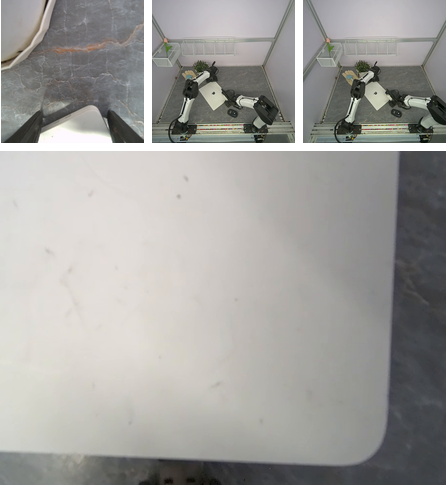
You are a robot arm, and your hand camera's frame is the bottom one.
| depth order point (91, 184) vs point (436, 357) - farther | Point (436, 357). |
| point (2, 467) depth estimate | 8.7 cm. |
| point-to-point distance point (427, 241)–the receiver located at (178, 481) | 9.6 cm. |
